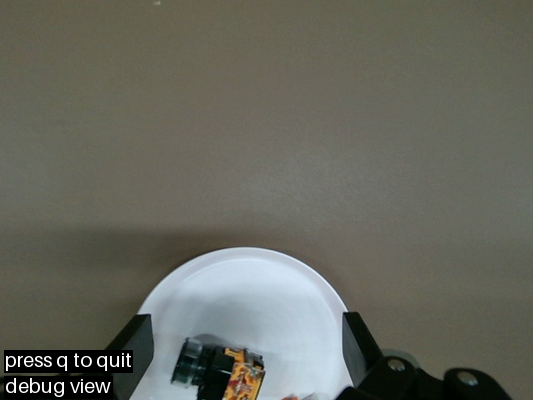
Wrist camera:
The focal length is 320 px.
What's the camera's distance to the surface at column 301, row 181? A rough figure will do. 28 cm.
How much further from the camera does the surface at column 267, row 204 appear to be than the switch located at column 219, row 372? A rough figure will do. 4 cm.
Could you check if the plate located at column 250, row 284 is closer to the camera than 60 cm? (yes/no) Yes.
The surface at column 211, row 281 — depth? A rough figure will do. 27 cm.
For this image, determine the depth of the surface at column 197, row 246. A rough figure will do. 27 cm.
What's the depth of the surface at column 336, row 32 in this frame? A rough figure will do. 29 cm.
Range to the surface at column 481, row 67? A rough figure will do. 30 cm.
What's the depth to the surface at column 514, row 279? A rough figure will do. 29 cm.
